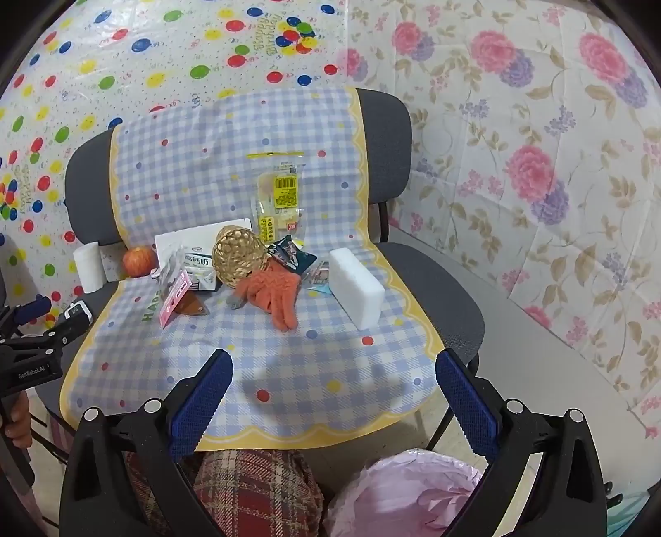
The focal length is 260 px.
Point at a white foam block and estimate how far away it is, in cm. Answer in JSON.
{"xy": [354, 286], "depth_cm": 31.4}
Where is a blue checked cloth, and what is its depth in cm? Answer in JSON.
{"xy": [322, 374], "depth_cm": 28.2}
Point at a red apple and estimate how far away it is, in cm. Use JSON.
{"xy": [139, 260], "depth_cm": 42.8}
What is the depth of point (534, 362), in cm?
43.5
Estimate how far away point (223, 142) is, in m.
0.424
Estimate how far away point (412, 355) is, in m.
0.301
